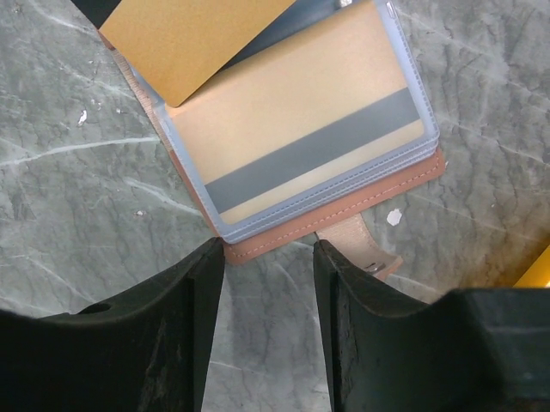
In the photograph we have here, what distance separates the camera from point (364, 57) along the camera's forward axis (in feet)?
0.405

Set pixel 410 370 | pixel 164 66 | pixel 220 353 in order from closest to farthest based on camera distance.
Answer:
pixel 410 370, pixel 164 66, pixel 220 353

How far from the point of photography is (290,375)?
0.580ft

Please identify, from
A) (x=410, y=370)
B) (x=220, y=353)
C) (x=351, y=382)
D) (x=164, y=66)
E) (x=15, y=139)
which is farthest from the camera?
(x=220, y=353)

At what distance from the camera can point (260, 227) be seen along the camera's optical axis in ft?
0.456

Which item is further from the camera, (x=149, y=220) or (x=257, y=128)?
(x=149, y=220)

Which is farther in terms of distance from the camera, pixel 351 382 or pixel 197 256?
pixel 197 256

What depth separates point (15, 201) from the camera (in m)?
0.148

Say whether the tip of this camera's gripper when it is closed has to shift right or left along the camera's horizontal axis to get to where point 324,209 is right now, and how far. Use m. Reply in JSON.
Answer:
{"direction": "right", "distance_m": 0.022}

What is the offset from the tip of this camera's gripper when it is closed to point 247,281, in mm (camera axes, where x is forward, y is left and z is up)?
(12, 13, -20)

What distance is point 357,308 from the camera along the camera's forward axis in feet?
0.231

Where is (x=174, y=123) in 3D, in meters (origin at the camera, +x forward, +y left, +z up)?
(0.127, 0.040, 0.030)

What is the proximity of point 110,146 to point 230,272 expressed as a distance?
0.077 m

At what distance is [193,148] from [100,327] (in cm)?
8.8

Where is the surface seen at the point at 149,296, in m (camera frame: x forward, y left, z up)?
(0.085, 0.033, -0.023)

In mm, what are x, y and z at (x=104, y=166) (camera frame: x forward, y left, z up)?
(145, 77, 16)

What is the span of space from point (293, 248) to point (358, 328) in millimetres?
91

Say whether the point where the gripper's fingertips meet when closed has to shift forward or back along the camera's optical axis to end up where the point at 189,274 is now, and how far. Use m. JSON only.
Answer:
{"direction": "back", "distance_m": 0.047}

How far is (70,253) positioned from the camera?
0.156 metres

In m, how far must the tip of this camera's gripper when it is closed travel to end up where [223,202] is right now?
0.031

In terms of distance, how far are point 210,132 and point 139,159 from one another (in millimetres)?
38

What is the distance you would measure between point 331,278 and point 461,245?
92 mm

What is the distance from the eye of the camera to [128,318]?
6.4cm

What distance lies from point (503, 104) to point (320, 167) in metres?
0.084

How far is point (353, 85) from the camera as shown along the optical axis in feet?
0.413

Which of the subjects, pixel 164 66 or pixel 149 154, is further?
pixel 149 154

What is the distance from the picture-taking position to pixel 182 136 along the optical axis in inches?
5.05
